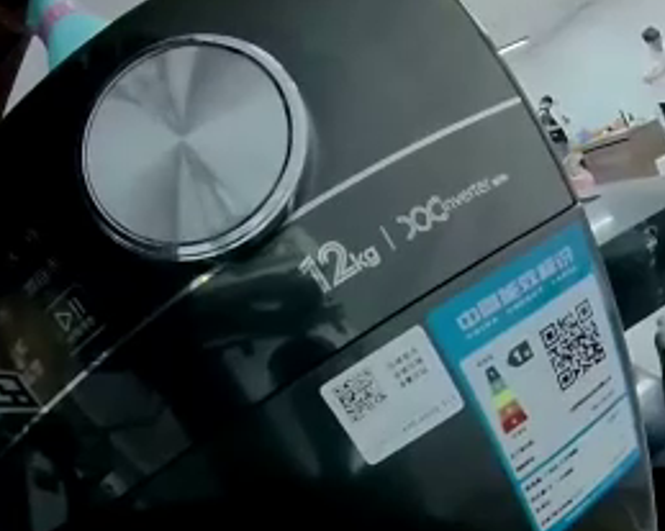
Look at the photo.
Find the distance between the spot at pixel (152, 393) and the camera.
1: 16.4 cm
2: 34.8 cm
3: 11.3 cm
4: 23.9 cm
3
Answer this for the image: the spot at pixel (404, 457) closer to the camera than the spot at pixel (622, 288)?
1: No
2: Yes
2
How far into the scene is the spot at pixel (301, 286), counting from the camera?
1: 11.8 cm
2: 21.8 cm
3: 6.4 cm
1
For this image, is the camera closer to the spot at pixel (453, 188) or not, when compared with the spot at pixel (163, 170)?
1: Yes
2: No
2
